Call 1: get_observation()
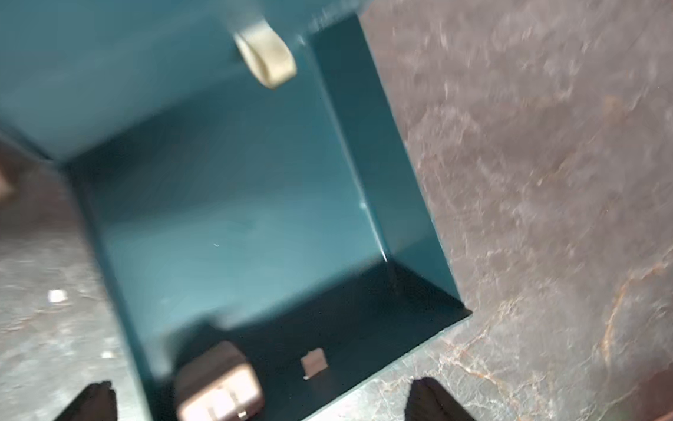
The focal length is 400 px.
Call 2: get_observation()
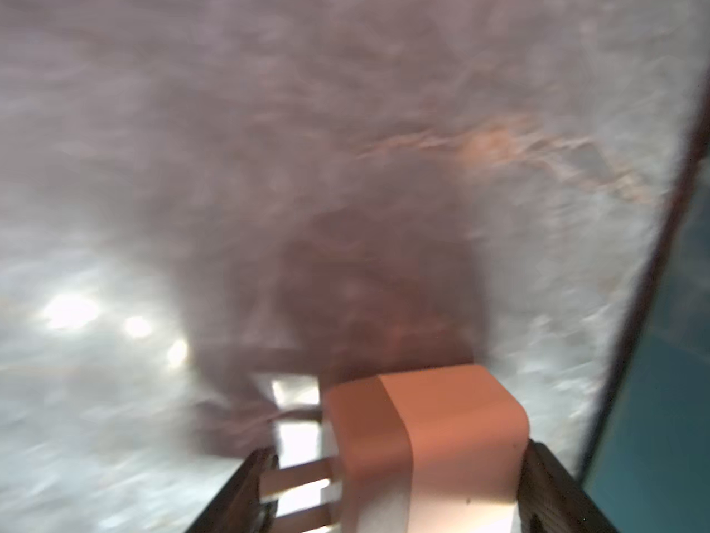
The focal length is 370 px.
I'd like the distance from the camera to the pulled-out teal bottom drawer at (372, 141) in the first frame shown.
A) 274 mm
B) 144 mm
A) 274 mm
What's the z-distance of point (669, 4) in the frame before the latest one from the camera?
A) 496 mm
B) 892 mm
A) 496 mm
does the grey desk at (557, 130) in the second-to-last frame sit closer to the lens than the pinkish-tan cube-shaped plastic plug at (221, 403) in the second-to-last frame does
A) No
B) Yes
A) No
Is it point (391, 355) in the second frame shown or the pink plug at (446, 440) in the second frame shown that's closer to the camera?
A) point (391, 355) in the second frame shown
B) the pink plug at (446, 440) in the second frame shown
B) the pink plug at (446, 440) in the second frame shown
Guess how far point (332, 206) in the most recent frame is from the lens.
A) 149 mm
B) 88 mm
B) 88 mm
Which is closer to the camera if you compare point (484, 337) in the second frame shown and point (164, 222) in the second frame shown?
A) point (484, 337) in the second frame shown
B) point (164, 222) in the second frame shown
B) point (164, 222) in the second frame shown
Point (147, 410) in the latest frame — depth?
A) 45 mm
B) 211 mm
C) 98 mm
C) 98 mm
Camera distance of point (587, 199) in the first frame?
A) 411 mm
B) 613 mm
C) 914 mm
A) 411 mm
